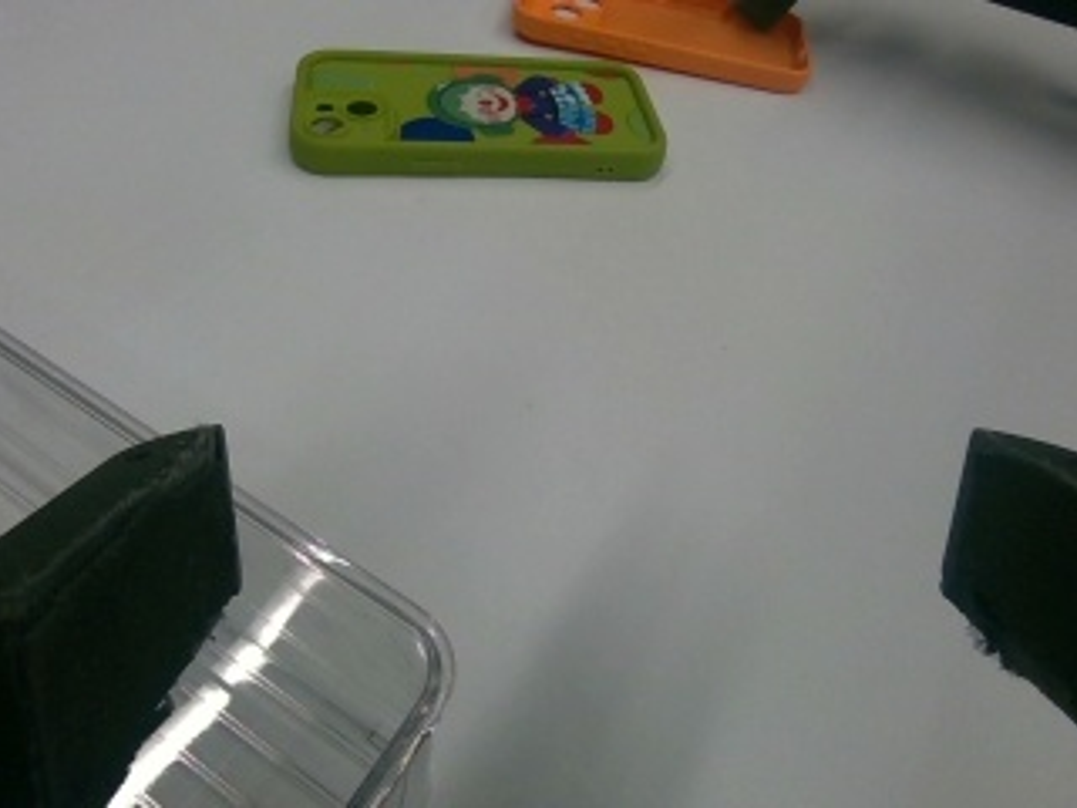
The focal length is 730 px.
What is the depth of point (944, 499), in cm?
22.0
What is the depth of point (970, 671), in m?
0.19
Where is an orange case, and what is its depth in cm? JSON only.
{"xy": [674, 35], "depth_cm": 38.2}
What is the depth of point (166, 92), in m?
0.30
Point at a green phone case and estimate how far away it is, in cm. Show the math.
Location: (398, 112)
Opposite edges: (294, 111), (654, 117)
Span in the image = √((654 - 294)² + (117 - 111)²) = 360 px
Physical span ≈ 14.7 cm
Distance = focal length · physical span / span in the image = 730 · 14.7 / 360 = 29.8 cm
